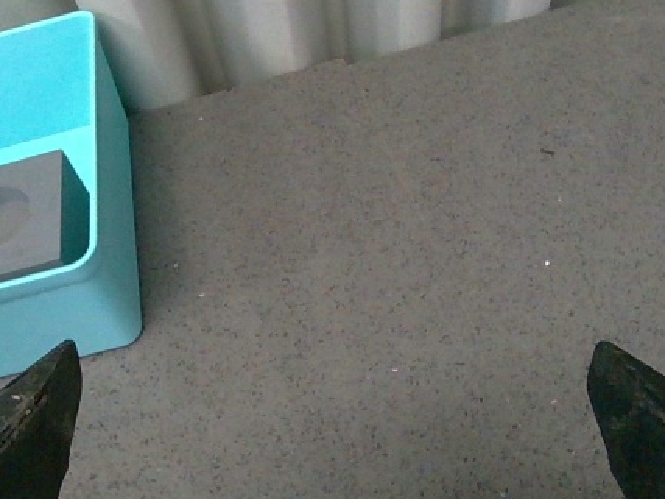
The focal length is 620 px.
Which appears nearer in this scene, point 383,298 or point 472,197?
point 383,298

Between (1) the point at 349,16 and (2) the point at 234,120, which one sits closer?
(2) the point at 234,120

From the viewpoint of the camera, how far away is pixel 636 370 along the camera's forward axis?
0.095m

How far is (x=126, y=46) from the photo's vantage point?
18.24 inches

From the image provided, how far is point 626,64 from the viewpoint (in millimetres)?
492

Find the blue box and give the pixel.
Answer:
(106, 228)

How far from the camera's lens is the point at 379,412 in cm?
34.9

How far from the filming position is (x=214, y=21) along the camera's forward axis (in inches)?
19.70

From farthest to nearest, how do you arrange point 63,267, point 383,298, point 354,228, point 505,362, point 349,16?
point 349,16
point 354,228
point 383,298
point 505,362
point 63,267

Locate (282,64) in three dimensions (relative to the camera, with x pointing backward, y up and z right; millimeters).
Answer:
(-522, 158, -43)

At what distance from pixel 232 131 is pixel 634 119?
295 millimetres

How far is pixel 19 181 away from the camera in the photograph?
36.3 centimetres

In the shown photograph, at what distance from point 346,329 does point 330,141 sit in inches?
6.33

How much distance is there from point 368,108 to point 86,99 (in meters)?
0.230

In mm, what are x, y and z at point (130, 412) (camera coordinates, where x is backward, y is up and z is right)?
(-359, -96, -119)

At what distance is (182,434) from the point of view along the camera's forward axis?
1.147 feet

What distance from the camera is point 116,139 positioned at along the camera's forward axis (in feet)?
1.378
